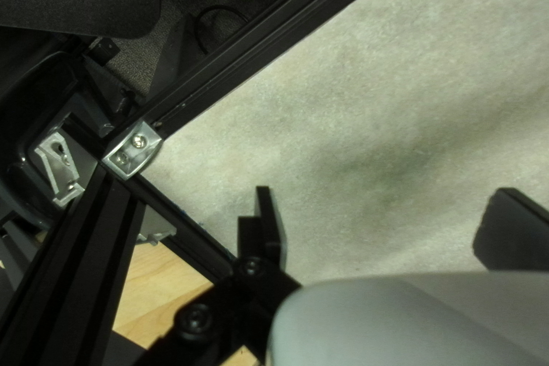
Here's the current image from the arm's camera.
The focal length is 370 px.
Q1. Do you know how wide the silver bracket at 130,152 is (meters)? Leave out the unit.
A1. 0.023

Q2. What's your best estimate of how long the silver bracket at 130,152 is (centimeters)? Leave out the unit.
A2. 3.4

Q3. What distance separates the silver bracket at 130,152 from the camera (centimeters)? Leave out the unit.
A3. 22.6

